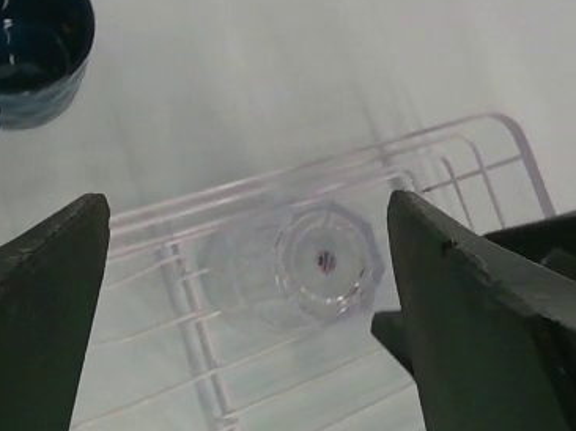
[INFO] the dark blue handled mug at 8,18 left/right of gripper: left
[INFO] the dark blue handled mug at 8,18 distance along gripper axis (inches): 9
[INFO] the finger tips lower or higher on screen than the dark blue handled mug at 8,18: lower
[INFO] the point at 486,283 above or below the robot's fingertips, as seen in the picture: below
